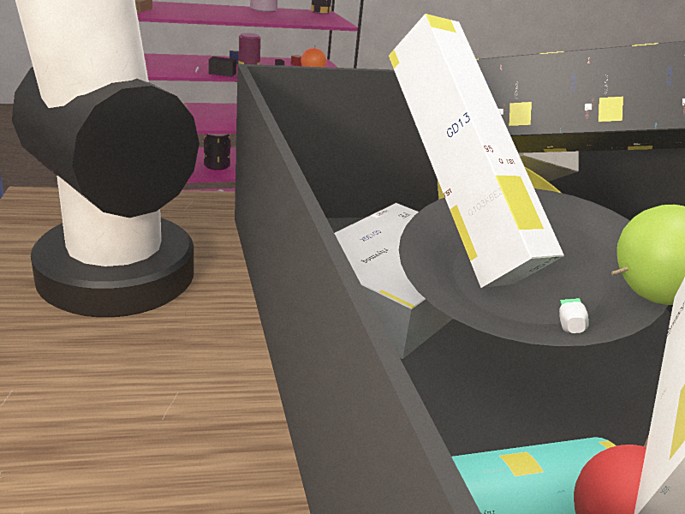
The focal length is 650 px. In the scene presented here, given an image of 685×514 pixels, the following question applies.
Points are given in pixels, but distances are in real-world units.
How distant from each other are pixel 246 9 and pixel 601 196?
5.525 ft

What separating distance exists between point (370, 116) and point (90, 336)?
1.174 ft

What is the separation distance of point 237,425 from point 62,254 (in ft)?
0.75

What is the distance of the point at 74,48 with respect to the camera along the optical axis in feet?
1.48

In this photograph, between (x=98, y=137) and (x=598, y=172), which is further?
(x=598, y=172)

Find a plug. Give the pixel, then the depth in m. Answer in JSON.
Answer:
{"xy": [573, 316], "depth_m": 0.409}

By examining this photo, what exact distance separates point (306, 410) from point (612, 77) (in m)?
0.35

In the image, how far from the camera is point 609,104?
1.687 ft

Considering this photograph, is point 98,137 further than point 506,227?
Yes

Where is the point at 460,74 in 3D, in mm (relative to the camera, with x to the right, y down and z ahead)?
(85, -131, 469)

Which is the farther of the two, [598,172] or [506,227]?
[598,172]

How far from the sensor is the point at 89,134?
1.513 ft

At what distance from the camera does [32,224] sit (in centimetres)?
66.6

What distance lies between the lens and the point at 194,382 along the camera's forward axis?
482 millimetres

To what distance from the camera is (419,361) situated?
1.722 feet

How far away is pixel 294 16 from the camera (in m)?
2.09

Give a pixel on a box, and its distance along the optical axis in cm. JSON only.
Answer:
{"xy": [473, 154], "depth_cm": 45.2}

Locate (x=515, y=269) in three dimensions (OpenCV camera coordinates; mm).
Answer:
(114, 8, 432)

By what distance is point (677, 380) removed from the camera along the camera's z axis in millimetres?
273
